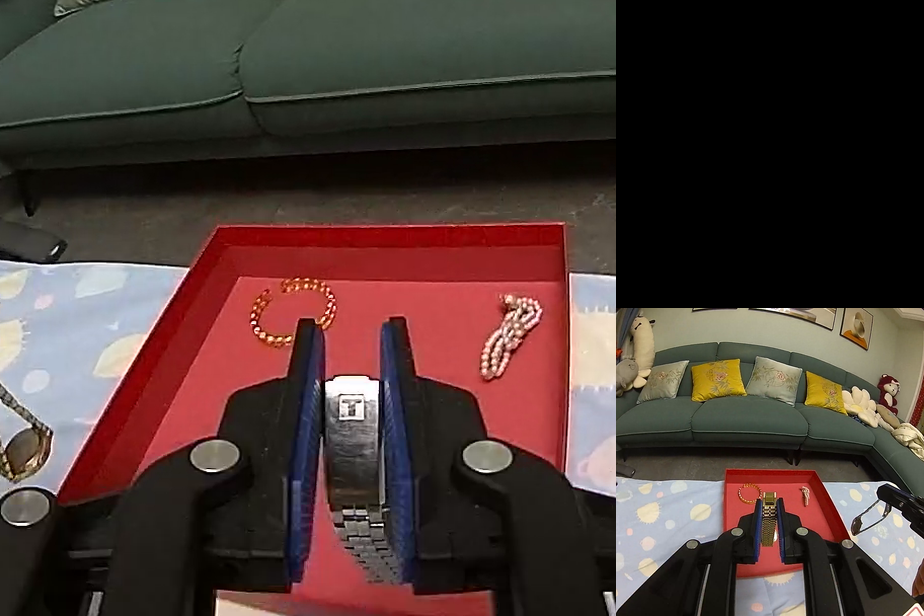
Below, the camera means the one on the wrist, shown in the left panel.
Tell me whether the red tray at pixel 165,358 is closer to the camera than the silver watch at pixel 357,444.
nope
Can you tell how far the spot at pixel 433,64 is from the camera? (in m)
0.780
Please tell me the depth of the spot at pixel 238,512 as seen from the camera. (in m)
0.079
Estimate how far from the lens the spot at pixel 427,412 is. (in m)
0.094
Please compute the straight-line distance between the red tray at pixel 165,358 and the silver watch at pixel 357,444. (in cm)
29.4
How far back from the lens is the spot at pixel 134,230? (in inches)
50.5
